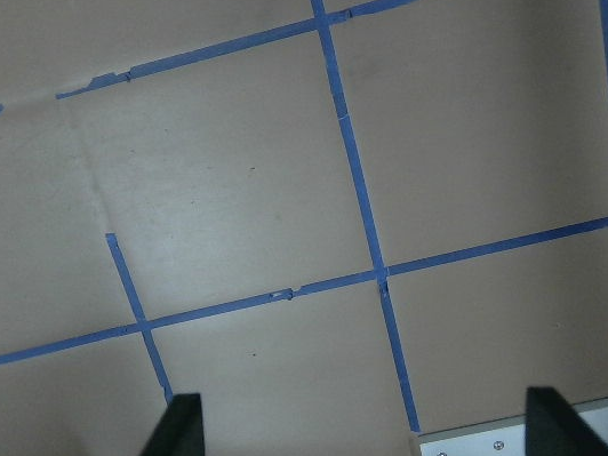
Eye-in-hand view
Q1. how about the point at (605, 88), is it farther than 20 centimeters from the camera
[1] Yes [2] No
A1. 1

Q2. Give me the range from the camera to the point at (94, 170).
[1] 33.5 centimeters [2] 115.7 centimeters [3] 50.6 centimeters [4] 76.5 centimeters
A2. 3

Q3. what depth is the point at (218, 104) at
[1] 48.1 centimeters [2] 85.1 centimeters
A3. 1

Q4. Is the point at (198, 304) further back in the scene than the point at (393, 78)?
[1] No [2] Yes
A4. 2

